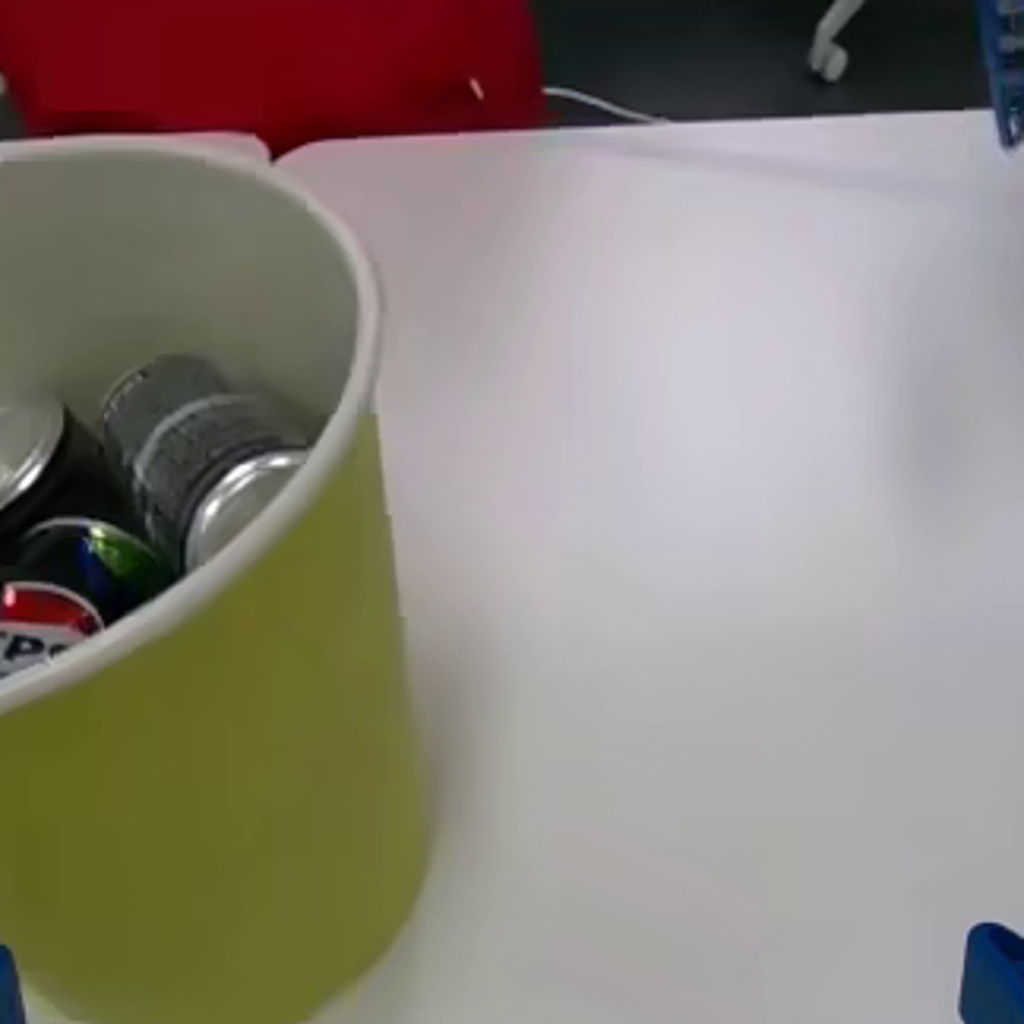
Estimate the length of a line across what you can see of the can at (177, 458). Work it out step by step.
Real size ≈ 4.4 cm
Endpoints: (134, 502), (246, 390)
Size in the image = √((246 - 134)² + (502 - 390)²) = 158 px
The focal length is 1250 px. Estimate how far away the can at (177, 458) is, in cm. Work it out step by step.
Distance = focal length · real size / size in the image = 1250 · 4.4 / 158 = 34.8 cm
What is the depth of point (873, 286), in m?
0.62
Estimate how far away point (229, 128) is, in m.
0.80
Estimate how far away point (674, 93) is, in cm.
225.1
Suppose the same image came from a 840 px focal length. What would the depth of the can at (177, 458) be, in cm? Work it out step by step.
Distance = focal length · real size / size in the image = 840 · 4.4 / 158 = 23.4 cm
